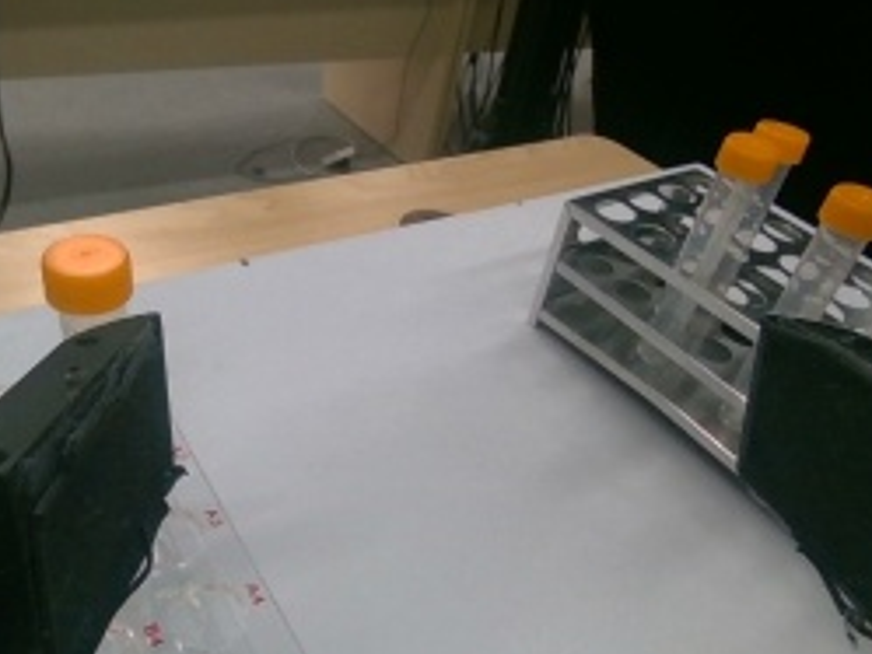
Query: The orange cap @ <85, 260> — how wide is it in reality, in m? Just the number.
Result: 0.020
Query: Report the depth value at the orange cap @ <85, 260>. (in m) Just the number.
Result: 0.185
